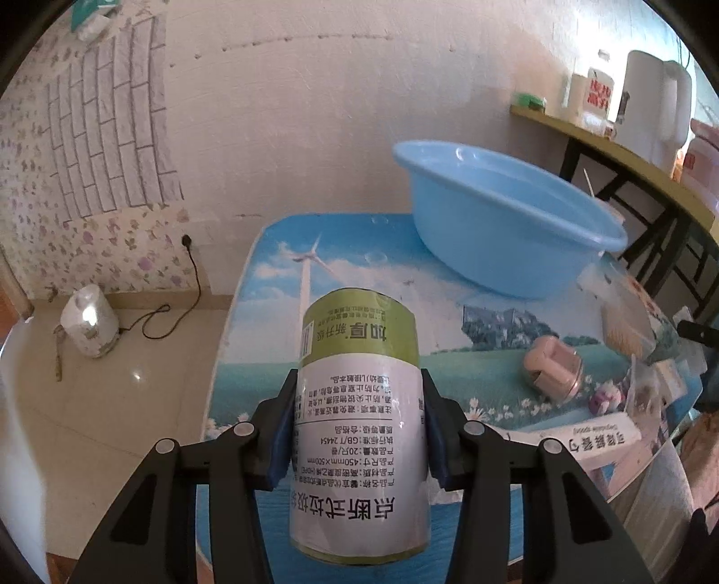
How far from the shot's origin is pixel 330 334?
9.0 centimetres

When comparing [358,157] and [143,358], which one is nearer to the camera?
[358,157]

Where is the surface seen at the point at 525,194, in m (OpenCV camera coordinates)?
(0.226, -0.150, 0.305)

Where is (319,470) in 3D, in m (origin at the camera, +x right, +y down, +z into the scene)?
(-0.011, 0.046, 0.067)

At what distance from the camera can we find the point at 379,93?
50.6 centimetres

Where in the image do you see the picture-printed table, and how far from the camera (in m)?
[270,279], 0.232 m

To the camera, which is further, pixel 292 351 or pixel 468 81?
pixel 468 81

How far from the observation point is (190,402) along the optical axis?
674 mm

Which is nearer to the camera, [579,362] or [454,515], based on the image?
[454,515]

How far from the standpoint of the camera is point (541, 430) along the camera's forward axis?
135 millimetres

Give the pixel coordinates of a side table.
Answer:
(629, 148)

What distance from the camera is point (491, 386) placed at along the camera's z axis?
0.162 m

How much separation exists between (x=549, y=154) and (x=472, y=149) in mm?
552

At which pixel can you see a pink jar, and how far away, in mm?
(553, 366), 141 mm

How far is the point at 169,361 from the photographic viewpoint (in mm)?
760

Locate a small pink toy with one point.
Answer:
(605, 400)

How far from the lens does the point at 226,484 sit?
0.051m

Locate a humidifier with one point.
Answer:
(90, 321)

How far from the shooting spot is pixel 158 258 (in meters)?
0.771

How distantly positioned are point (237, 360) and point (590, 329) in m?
0.314

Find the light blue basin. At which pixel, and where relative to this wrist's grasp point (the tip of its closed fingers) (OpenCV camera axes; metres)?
(503, 216), offset (0.096, -0.093, 0.027)

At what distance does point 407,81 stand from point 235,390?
688 millimetres

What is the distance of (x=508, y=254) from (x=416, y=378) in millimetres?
146
